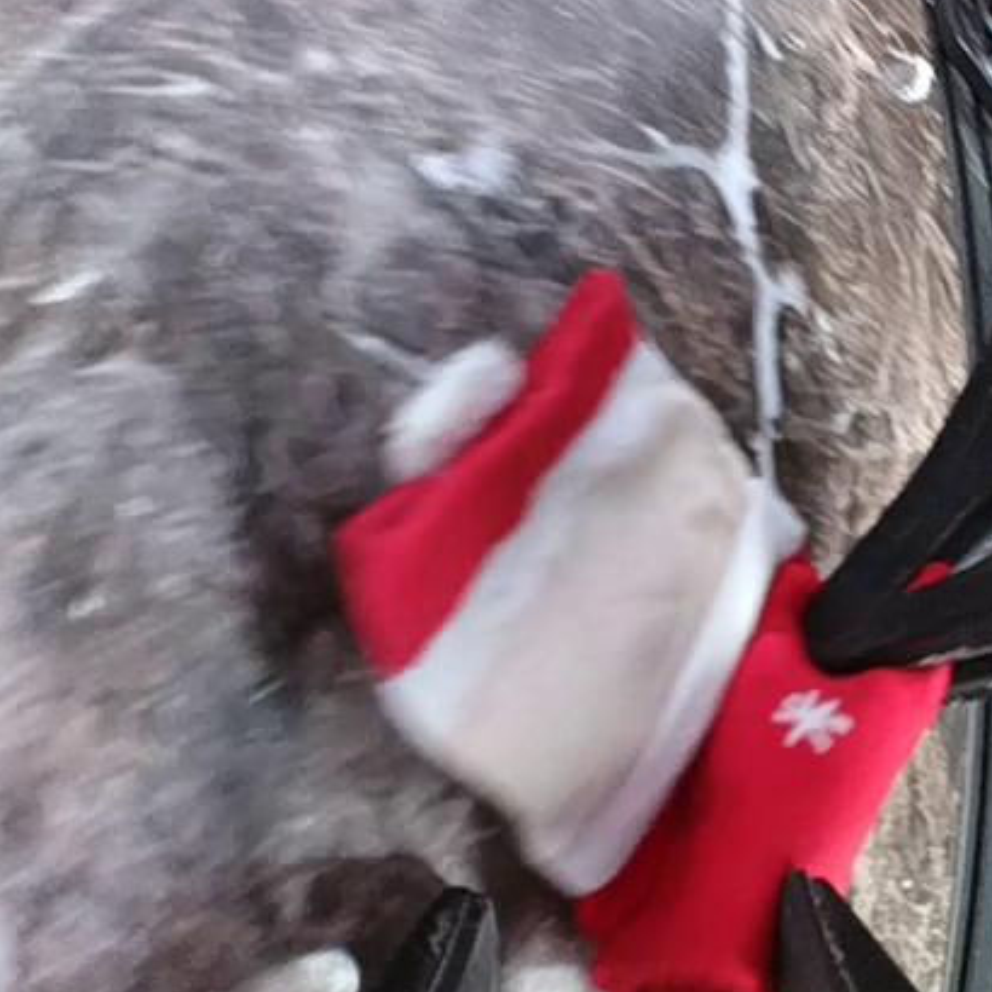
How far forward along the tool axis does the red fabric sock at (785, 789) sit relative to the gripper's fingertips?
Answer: I'd say 19 mm.
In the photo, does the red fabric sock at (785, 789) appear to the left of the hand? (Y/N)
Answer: N
